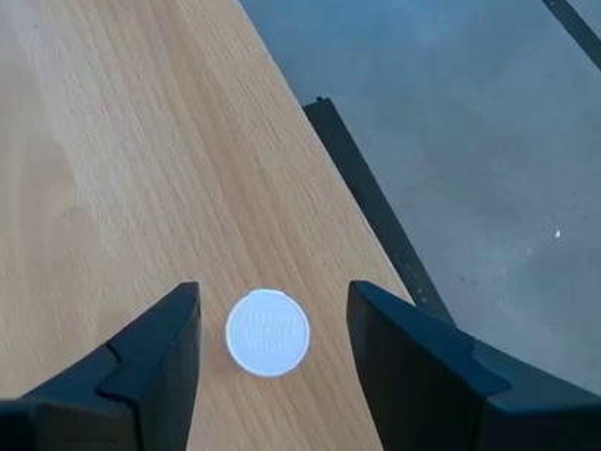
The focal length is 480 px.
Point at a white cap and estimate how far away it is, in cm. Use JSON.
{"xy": [267, 322], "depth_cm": 14.7}
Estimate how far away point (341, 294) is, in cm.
21.3
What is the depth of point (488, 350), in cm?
7.2
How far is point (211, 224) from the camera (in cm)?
22.1
